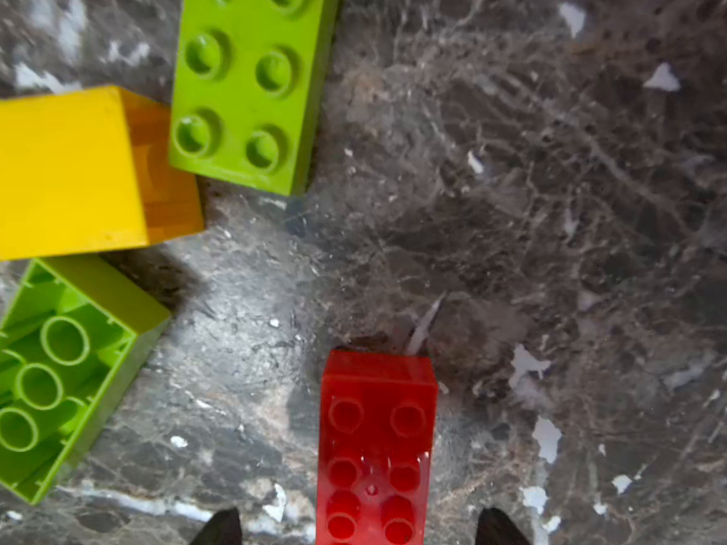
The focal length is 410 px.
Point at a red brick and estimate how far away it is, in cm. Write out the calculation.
Position in the image: (373, 475)
Edge pixels: (318, 468), (430, 477)
Size in the image = √((430 - 318)² + (477 - 468)²) = 112 px
Actual size ≈ 3.1 cm
Depth = focal length · actual size / size in the image = 410 · 3.1 / 112 = 11.3 cm
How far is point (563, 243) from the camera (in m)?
0.118
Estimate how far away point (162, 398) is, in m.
0.137
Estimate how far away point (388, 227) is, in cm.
12.0
